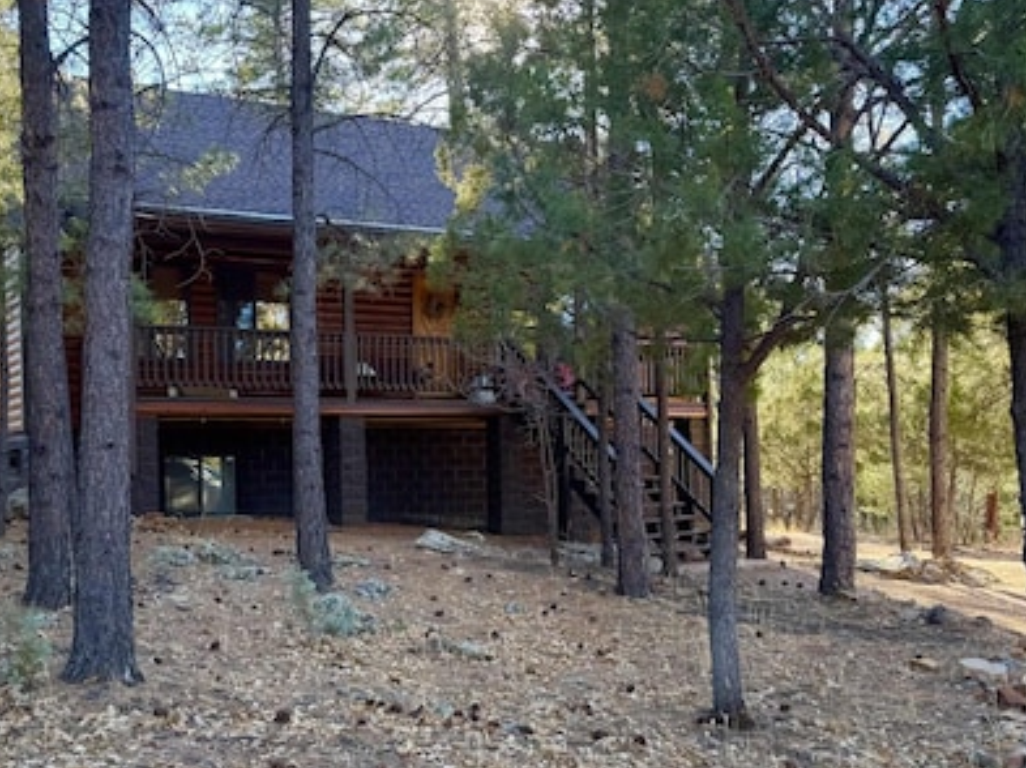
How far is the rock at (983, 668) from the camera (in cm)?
768.8
